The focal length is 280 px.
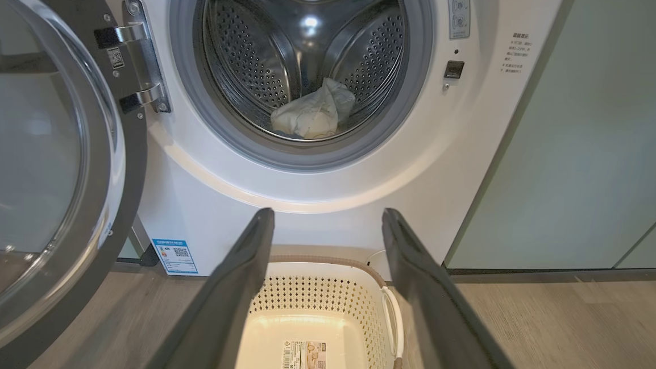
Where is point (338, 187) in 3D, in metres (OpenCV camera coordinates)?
(0.019, 0.005, 0.484)

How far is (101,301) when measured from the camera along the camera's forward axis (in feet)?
2.003

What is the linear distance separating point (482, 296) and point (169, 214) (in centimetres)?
69.9

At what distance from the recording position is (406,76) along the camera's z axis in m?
0.366

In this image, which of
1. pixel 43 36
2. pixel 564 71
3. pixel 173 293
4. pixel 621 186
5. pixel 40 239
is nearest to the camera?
pixel 43 36

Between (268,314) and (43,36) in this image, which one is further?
(268,314)

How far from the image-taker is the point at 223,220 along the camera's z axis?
0.515 metres

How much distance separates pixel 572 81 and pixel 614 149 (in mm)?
168

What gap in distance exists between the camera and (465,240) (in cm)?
54.4

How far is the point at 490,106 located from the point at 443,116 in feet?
0.204

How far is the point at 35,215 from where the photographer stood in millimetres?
261

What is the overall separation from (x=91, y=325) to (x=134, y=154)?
0.470 meters

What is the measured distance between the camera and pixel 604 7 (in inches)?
11.62

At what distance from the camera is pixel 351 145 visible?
437 millimetres

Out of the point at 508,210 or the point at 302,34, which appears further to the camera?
the point at 302,34

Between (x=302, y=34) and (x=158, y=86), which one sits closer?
(x=158, y=86)

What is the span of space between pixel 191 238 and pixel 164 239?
56mm

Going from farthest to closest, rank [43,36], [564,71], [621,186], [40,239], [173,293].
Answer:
[173,293], [621,186], [564,71], [40,239], [43,36]

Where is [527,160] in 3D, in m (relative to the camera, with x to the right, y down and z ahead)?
(0.317, -0.038, 0.429)

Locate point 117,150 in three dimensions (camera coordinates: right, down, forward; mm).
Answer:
(-189, -31, 245)

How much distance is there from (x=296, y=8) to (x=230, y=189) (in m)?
0.449

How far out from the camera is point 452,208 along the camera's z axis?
489 millimetres

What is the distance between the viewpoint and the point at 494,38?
320mm
